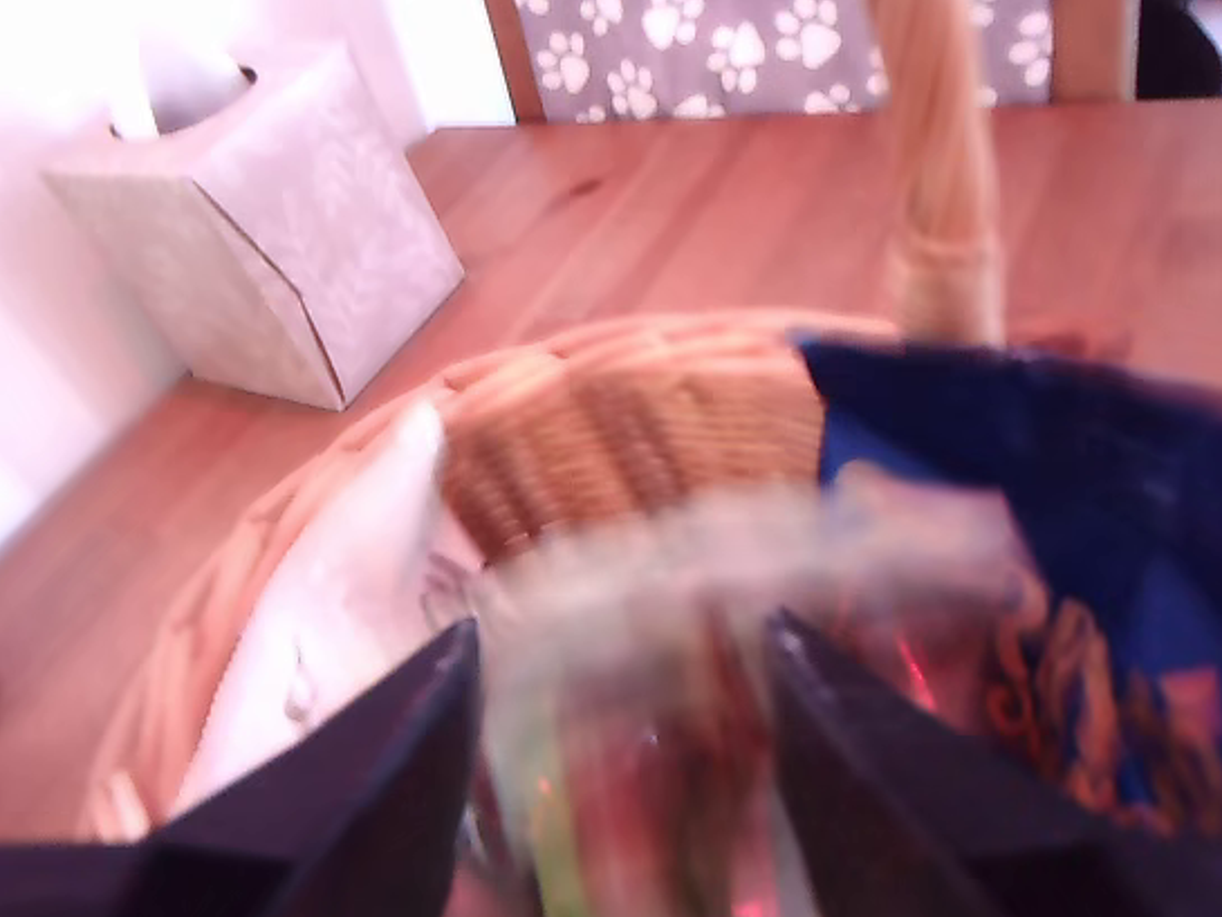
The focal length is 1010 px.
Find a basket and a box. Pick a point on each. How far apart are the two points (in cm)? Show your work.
Basket: at (611, 418), depth ≈ 21.8 cm
Box: at (272, 234), depth ≈ 39.5 cm
Difference in the image plane ≈ 14.6 cm
Depth difference = 39.5 − 21.8 = 17.7 cm
Straight-line distance = √(difference in the image plane² + depth difference²) = √(14.6² + 17.7²) = 22.9 cm
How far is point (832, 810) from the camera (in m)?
0.104
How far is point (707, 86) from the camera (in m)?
0.515
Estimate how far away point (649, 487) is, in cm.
22.7
